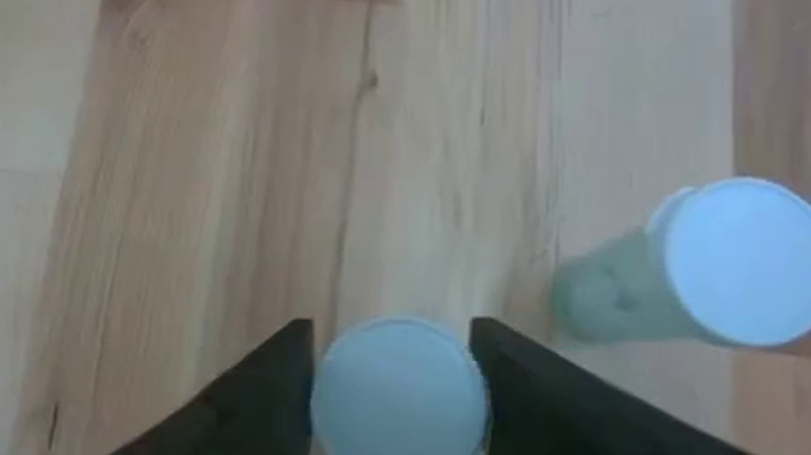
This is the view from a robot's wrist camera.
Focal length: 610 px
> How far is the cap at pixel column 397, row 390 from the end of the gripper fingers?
2.0 cm in a straight line.
